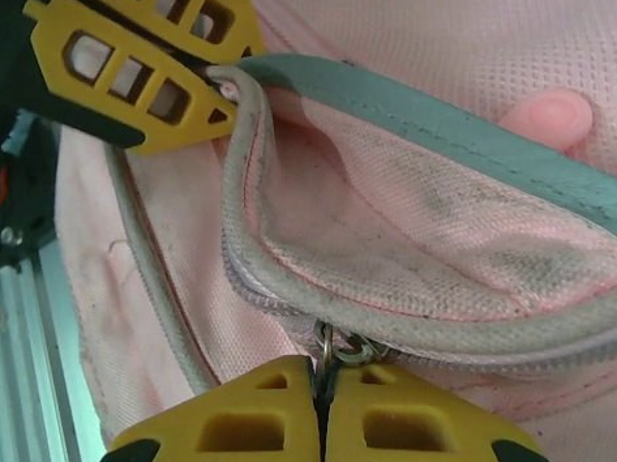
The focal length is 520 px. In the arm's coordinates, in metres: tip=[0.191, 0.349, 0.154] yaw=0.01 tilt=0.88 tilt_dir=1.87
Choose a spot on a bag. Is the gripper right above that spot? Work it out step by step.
Bag: pixel (561, 289)
Where the gripper would land: (434, 384)
Offset right in the picture ≈ 0.041 m
Offset up in the picture ≈ 0.014 m
Picture right, in the arm's axes = (cos(yaw), sin(yaw)) = (cos(0.01), sin(0.01)) = (1.000, 0.010)
Picture up, in the arm's axes = (-sin(yaw), cos(yaw)) = (-0.010, 1.000)
Move = offset right × picture right + offset up × picture up = 0.041 × (1.000, 0.010) + 0.014 × (-0.010, 1.000) = (0.041, 0.014) m
Goal = tip + move = (0.191, 0.349) + (0.041, 0.014) = (0.232, 0.363) m
Length of the move = √(0.041² + 0.014²) = 0.043 m
Lined up (within 0.02 m)? 0.043 ≥ 0.02, so no
